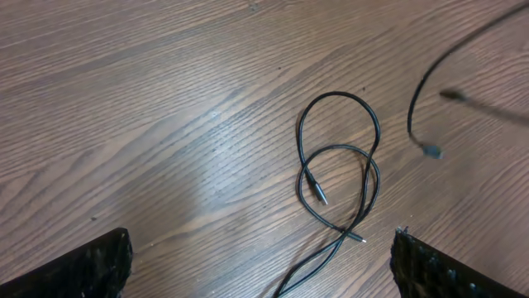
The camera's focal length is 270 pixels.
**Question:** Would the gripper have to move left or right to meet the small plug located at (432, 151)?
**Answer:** Right

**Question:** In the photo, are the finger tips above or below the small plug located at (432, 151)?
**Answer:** Below

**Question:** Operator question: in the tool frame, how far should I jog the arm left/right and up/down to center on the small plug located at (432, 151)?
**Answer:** 25.5 cm to the right and 11.0 cm down

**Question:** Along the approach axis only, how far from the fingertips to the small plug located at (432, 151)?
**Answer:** Roughly 29.4 cm

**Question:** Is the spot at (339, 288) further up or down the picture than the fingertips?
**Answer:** Down

